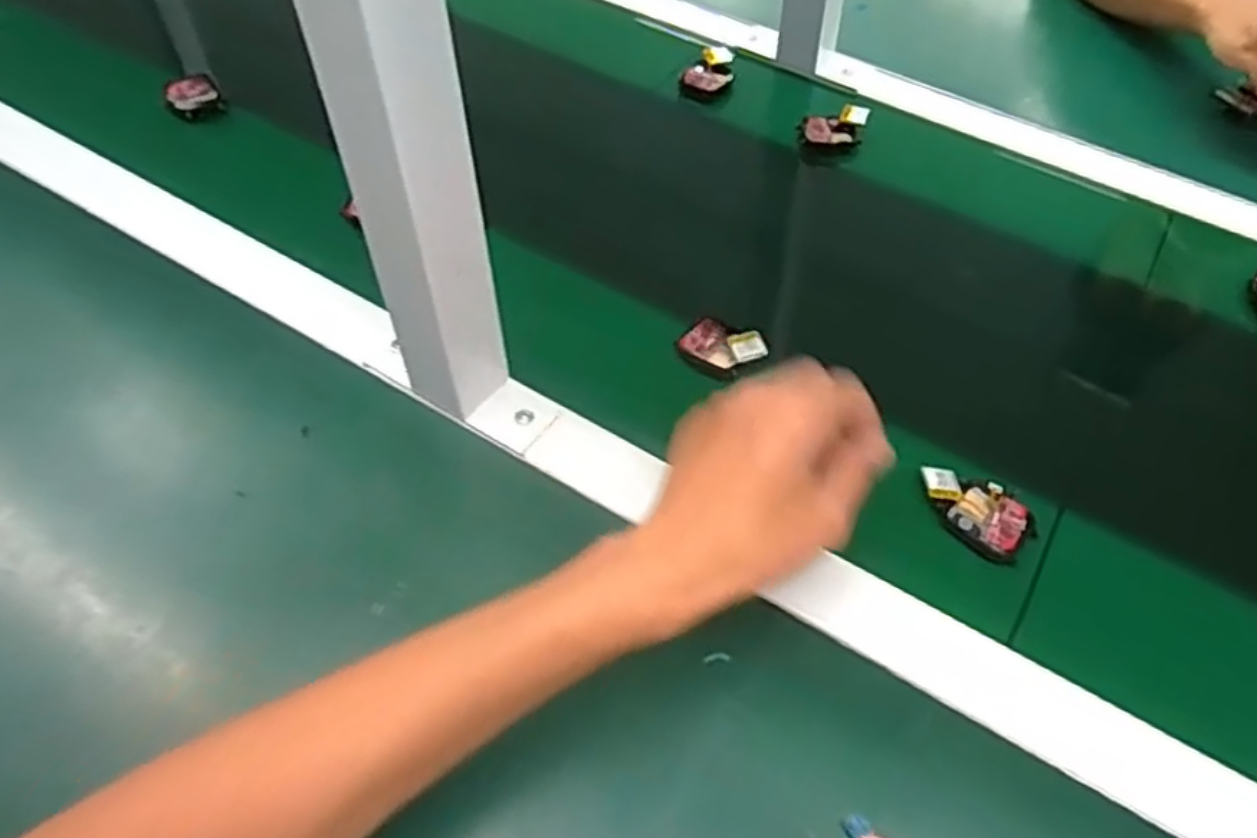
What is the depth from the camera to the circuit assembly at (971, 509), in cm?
48.1
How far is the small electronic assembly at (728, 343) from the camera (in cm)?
54.6
